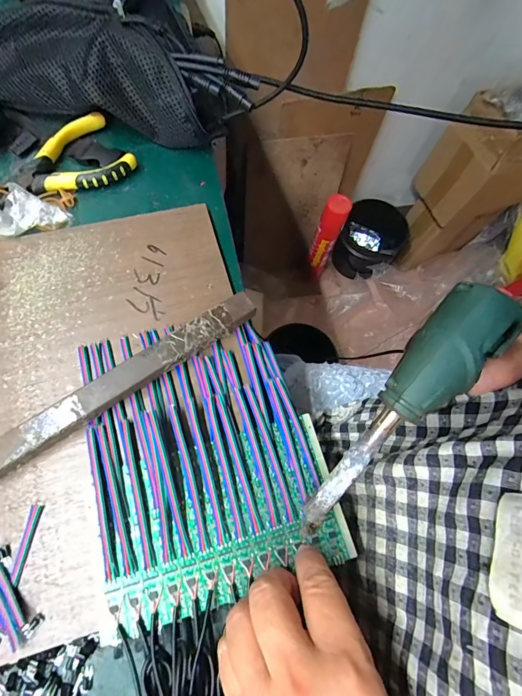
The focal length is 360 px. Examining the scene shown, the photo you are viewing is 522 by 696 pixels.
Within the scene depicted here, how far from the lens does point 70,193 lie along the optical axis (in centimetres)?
32.0

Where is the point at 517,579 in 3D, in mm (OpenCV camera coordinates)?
(117, 106, 174)

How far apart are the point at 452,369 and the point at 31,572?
0.282 metres

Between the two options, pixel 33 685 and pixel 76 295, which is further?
pixel 76 295

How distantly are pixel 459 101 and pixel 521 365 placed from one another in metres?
0.911

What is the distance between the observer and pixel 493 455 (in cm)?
21.4

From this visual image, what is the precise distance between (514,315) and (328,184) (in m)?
0.836

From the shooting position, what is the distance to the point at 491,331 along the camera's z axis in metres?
0.202

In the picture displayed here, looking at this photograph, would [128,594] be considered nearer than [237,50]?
Yes

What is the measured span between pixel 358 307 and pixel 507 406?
3.135 feet

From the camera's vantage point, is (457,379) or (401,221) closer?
(457,379)

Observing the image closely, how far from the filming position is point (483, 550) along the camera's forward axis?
198mm

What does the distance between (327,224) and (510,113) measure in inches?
16.41

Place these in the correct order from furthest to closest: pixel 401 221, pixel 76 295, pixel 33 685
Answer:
pixel 401 221, pixel 76 295, pixel 33 685

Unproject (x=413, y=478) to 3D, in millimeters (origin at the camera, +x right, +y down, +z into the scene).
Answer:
(104, 90, 256)

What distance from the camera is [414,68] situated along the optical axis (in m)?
0.794

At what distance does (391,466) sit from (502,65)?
104.9cm

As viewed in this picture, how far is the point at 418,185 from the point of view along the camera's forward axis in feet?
3.370

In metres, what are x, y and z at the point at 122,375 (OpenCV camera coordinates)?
(-0.100, 0.019, 0.248)

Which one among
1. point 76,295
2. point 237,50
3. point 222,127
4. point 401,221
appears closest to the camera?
point 76,295

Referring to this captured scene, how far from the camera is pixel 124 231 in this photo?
30.7cm

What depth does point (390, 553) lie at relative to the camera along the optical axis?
25.8 cm

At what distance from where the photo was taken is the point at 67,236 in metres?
0.301
